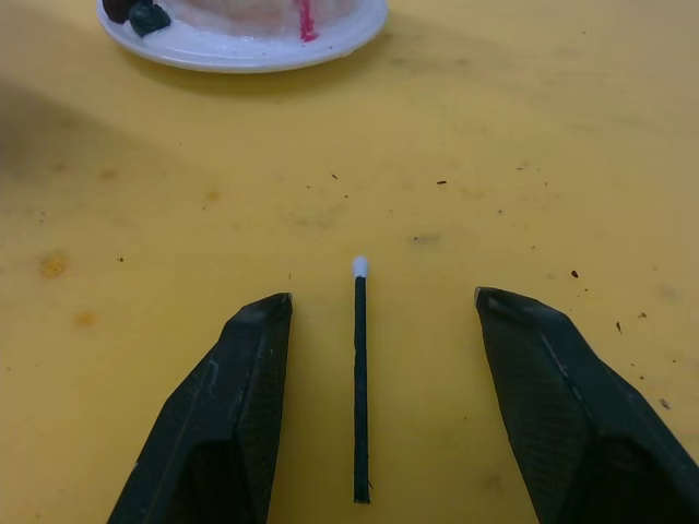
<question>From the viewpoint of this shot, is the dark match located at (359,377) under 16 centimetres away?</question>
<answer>yep</answer>
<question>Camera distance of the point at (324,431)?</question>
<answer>8.5 centimetres</answer>
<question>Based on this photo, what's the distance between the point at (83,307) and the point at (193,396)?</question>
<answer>5.2 centimetres</answer>
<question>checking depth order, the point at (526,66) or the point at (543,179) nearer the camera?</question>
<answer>the point at (543,179)</answer>
